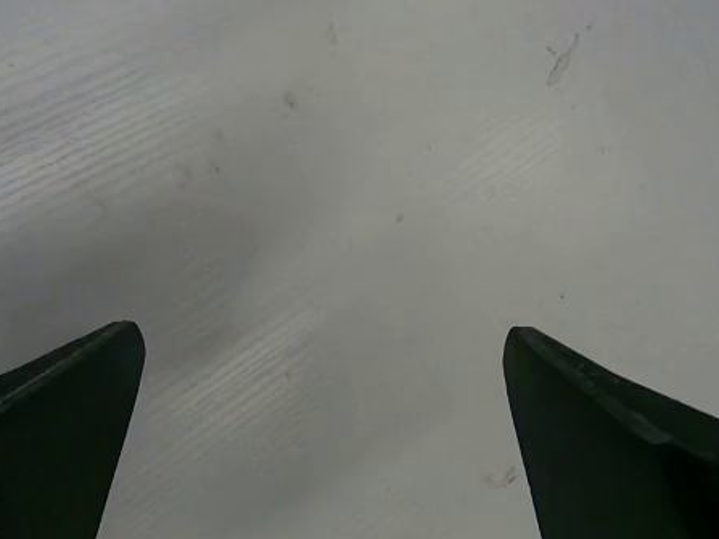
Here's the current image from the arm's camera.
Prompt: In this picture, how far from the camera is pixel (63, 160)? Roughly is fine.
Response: The depth is 196 millimeters.

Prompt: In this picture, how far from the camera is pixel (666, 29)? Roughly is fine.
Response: The depth is 307 millimeters.

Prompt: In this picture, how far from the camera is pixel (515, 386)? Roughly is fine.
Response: The depth is 143 millimeters.

